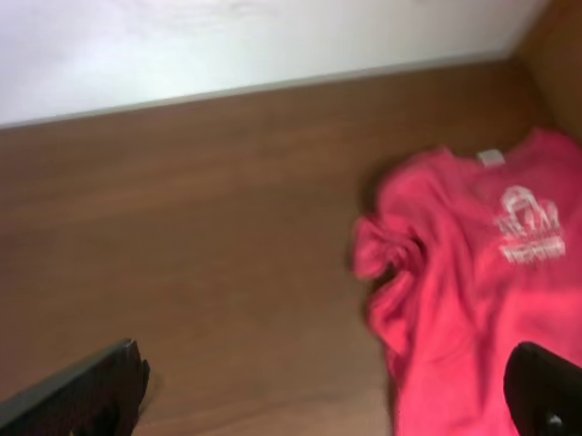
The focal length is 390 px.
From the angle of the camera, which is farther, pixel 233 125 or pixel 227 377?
pixel 233 125

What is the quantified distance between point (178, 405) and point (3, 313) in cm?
21.5

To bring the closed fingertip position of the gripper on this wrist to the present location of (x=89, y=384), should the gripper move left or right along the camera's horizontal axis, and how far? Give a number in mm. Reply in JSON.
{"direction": "left", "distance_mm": 46}

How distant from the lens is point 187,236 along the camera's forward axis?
48.4 cm

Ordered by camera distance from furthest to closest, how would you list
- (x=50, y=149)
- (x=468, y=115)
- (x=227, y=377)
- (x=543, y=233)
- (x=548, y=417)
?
(x=468, y=115) > (x=50, y=149) > (x=543, y=233) > (x=227, y=377) > (x=548, y=417)

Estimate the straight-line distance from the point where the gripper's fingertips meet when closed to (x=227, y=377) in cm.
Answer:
36.4

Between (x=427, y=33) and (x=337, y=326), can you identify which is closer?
(x=337, y=326)

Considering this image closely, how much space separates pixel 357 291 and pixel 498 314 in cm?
16.8

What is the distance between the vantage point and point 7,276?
0.458 meters

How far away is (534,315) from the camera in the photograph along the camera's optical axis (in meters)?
0.451

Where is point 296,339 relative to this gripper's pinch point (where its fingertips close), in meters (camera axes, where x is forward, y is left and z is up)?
(0.346, 0.001, -0.102)

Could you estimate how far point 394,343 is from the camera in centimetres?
43.3

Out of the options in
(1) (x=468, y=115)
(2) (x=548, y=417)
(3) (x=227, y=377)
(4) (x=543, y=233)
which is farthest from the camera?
(1) (x=468, y=115)

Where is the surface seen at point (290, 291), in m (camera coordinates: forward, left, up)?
(0.463, 0.000, -0.086)

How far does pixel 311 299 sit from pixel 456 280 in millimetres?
176

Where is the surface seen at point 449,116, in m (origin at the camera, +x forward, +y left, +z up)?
(0.572, -0.238, 0.152)

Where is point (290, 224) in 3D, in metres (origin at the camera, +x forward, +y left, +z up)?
(0.495, 0.000, -0.008)

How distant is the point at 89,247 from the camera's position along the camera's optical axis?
47.4 cm

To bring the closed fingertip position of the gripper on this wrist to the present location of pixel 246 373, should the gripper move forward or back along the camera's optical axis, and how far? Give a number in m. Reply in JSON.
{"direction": "forward", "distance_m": 0.332}

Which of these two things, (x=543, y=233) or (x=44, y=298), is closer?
(x=44, y=298)

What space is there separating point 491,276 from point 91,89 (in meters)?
0.545

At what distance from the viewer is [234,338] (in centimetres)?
44.0

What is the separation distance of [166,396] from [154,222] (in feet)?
0.647

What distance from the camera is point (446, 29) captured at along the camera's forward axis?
54.7 cm

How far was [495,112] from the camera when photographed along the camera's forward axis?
0.579 metres

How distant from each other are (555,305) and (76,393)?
0.534 metres

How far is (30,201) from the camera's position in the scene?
1.617ft
